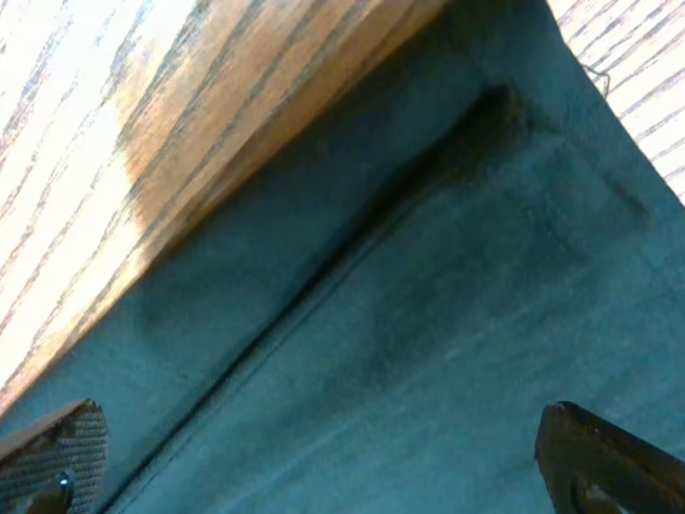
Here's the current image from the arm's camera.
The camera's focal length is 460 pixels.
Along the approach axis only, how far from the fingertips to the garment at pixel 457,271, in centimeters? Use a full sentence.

Moving straight along its axis, the tool tip reaches the level of the garment at pixel 457,271 after 6.8 cm.

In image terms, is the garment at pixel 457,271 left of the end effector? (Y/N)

N

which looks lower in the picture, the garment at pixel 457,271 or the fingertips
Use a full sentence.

In the picture, the fingertips appear lower than the garment at pixel 457,271.

